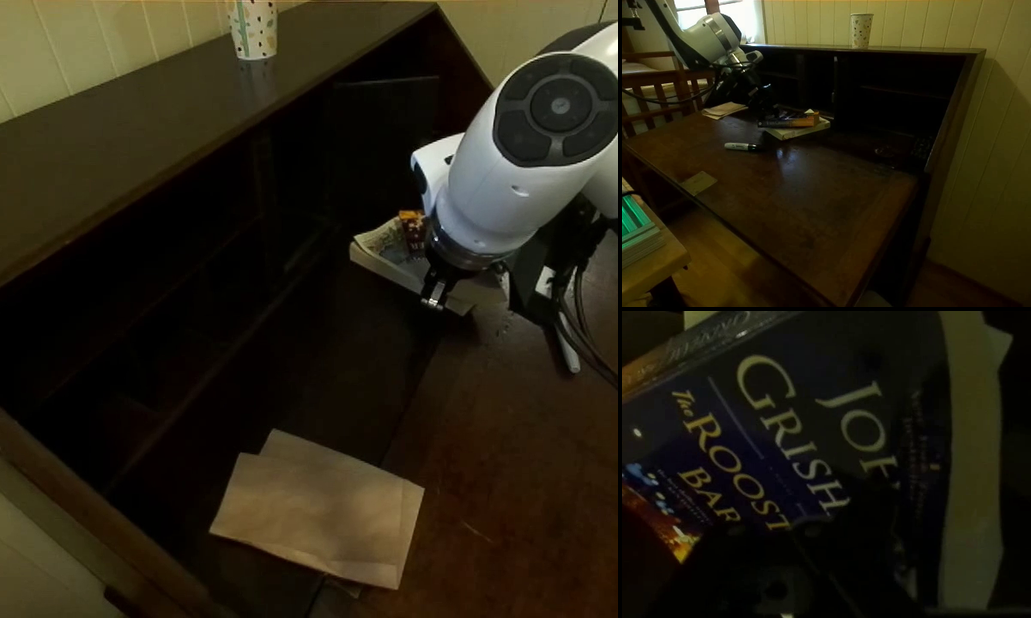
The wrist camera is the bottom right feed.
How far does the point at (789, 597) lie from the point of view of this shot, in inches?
Somewhere near 4.7 in.

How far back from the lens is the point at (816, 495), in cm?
The camera is 16.3 cm from the point at (816, 495).

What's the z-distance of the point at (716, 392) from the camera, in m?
0.155 m.

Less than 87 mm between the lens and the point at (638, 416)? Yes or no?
no

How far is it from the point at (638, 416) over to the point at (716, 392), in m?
Roughly 0.047 m.

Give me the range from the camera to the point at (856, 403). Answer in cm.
13.0 cm, roughly.

